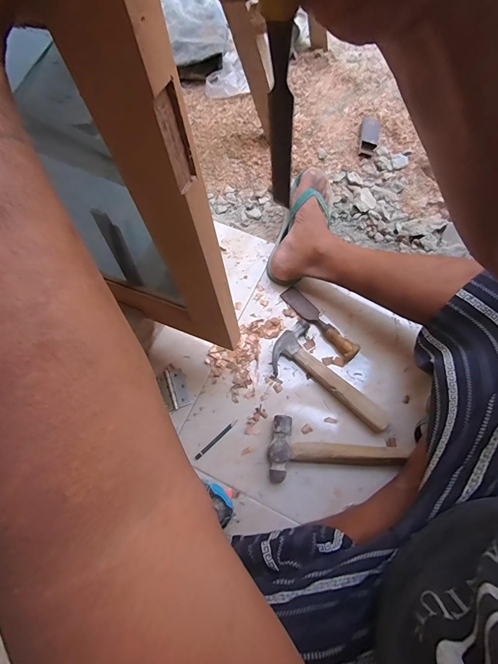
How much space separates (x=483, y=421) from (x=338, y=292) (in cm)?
35.9

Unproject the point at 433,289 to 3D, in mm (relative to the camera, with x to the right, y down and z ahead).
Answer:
(295, -69, 544)

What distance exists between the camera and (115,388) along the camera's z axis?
0.15 meters

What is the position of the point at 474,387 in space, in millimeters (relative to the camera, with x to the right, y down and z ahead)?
(321, 79, 483)

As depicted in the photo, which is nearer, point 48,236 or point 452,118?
point 48,236

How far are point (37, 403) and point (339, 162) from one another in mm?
919

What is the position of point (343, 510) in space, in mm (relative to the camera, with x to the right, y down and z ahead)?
(163, 308, 586)

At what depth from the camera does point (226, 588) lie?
0.14m

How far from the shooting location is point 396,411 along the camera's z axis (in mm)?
642

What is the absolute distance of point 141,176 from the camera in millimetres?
291

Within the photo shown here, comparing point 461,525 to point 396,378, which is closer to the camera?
point 461,525

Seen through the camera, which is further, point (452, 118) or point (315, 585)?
point (315, 585)

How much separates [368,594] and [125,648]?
41.3cm

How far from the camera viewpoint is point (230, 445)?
0.63m

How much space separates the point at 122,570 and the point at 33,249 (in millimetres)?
135

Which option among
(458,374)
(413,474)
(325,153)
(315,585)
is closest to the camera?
(315,585)

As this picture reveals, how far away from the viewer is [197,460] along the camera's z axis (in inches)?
24.25

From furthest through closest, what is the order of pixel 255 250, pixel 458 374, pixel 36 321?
pixel 255 250, pixel 458 374, pixel 36 321

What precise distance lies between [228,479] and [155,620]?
513mm

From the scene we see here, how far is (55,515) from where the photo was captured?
0.400 ft

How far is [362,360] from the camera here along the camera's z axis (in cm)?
68.2

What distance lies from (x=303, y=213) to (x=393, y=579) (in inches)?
24.29

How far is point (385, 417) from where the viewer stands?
62.4 cm
